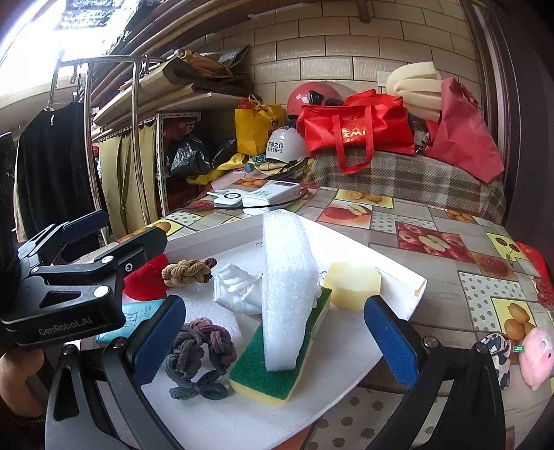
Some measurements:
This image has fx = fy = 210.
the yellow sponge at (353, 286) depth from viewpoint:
19.8 centimeters
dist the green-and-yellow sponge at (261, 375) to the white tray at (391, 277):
16.5 centimeters
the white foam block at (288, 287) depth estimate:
7.9 centimeters
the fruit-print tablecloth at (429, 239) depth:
32.6 centimeters
